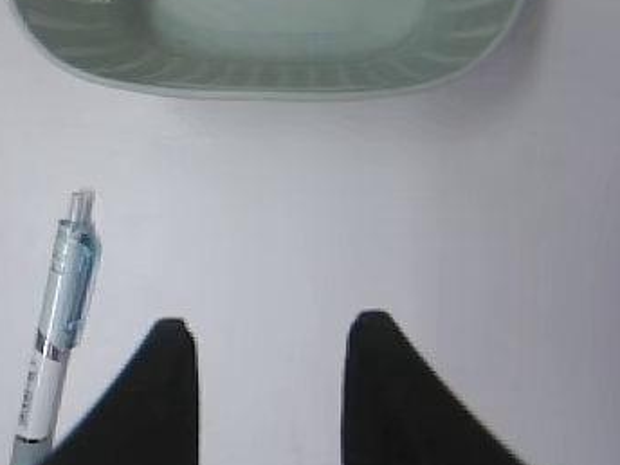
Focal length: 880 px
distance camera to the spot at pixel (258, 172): 13.0 inches
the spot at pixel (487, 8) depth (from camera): 10.4 inches
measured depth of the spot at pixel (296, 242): 13.1 inches
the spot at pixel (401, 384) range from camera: 3.9 inches
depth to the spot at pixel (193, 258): 13.2 inches
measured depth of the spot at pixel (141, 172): 13.0 inches
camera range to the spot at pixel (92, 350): 13.3 inches
